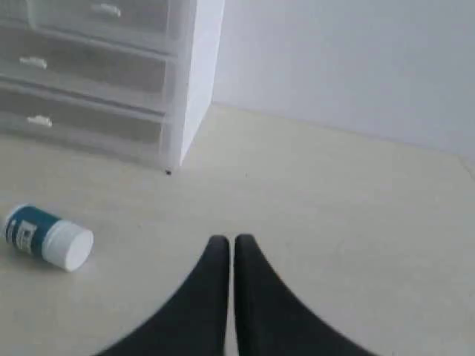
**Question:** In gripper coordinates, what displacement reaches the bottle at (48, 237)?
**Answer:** Left: 15.8 cm, down: 9.9 cm, forward: 17.3 cm.

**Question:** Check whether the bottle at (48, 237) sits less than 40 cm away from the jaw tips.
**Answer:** Yes.

